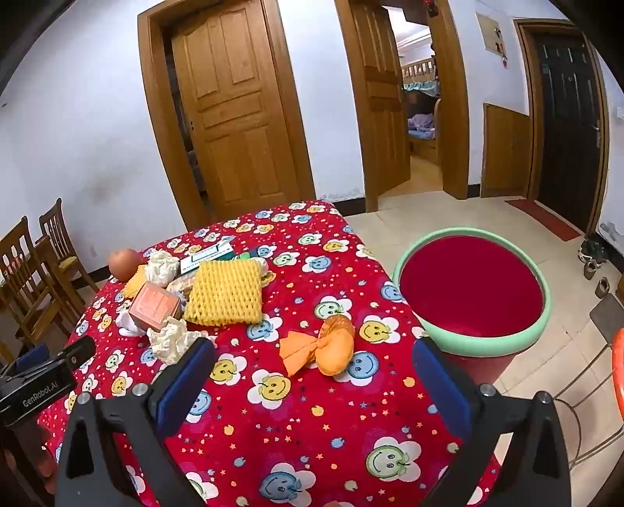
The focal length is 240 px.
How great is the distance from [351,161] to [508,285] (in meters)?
1.41

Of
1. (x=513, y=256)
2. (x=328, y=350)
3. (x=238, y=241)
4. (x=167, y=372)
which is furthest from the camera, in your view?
(x=238, y=241)

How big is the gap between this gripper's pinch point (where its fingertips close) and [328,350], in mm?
55

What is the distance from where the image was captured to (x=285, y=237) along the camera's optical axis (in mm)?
395

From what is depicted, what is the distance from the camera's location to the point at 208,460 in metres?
0.13

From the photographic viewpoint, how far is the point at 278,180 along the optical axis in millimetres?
1717

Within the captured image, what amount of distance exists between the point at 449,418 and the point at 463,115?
6.866ft

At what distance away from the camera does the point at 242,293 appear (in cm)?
24.4

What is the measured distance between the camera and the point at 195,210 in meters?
1.61

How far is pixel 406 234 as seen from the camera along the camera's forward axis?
140.7cm

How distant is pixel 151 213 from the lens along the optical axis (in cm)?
146.8

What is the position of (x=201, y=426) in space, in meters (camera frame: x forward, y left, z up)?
(0.152, 0.092, -0.130)

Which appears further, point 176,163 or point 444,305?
point 176,163

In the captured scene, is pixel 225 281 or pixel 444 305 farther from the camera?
pixel 444 305

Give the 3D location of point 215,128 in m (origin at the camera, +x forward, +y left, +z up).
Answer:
(1.483, 0.742, 1.092)

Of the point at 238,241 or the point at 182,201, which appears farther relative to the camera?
the point at 182,201

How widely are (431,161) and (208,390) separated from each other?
3.55 m

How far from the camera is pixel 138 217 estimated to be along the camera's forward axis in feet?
4.80

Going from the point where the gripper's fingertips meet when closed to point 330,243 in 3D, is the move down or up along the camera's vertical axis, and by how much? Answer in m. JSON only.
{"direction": "up", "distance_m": 0.077}

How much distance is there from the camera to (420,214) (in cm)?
158.9

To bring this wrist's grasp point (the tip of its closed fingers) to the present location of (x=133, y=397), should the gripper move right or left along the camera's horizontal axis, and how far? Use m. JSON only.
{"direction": "left", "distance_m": 0.060}

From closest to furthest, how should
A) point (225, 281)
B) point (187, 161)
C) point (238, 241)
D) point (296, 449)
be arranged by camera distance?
1. point (296, 449)
2. point (225, 281)
3. point (238, 241)
4. point (187, 161)

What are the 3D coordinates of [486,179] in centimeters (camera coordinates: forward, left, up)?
(161.7, -156.9, 82.8)

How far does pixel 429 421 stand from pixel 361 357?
0.08 meters

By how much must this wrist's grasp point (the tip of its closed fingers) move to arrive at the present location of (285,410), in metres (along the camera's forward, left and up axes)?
(0.033, 0.022, -0.072)

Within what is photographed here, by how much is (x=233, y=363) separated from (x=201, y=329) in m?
0.07

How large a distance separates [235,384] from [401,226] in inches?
59.96
